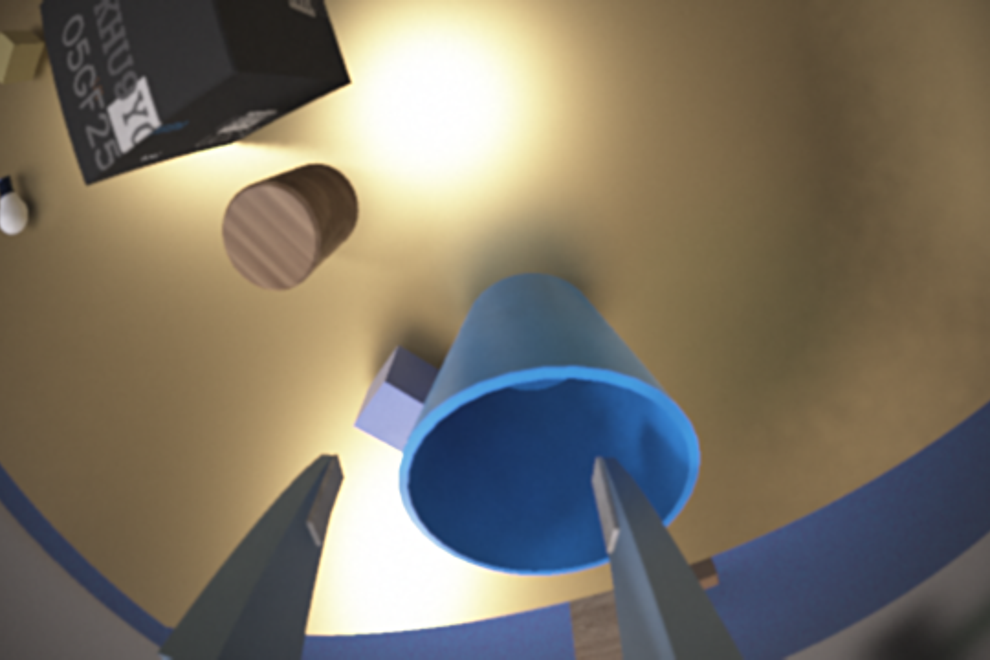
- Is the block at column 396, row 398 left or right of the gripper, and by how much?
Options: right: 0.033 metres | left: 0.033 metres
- left: 0.033 metres
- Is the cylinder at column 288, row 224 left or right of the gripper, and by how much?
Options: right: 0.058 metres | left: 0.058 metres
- left: 0.058 metres
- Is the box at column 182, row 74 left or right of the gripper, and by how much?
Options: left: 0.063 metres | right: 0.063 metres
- left: 0.063 metres
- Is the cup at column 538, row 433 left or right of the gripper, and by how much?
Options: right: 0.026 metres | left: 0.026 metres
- right: 0.026 metres
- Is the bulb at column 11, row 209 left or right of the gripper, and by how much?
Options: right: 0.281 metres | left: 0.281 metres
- left: 0.281 metres
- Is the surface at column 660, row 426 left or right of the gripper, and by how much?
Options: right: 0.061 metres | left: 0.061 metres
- right: 0.061 metres
